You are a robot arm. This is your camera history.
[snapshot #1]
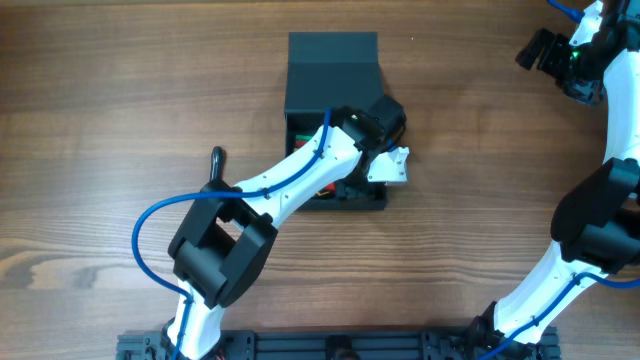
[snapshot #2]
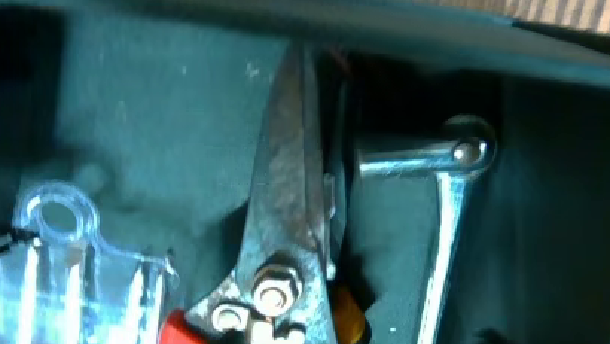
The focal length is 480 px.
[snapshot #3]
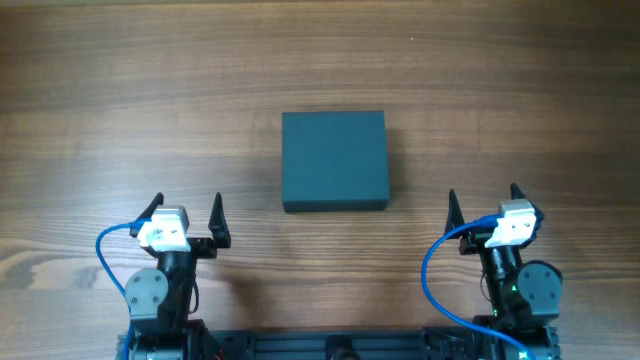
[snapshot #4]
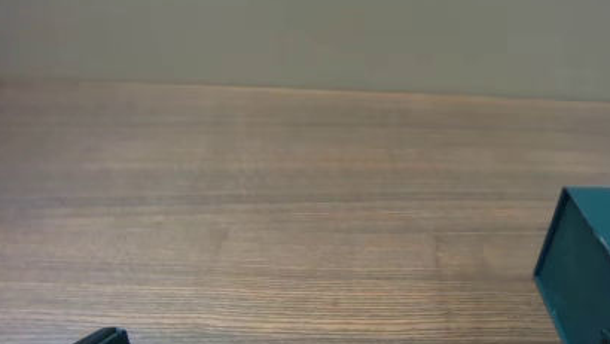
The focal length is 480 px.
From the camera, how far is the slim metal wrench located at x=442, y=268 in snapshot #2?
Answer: 13.8 centimeters
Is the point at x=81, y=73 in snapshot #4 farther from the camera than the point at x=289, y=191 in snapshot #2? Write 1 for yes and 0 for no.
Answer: 1
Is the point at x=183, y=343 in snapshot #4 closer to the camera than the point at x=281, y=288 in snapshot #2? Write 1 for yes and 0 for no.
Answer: 0
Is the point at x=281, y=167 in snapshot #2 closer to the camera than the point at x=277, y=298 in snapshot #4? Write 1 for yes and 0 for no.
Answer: 1
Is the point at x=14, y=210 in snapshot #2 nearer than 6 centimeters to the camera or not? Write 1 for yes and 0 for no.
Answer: 0
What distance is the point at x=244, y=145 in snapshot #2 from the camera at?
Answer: 13.5 centimeters
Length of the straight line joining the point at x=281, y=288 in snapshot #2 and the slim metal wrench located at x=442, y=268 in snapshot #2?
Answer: 5.1 centimeters
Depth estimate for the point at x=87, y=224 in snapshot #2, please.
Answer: 15.0 centimeters
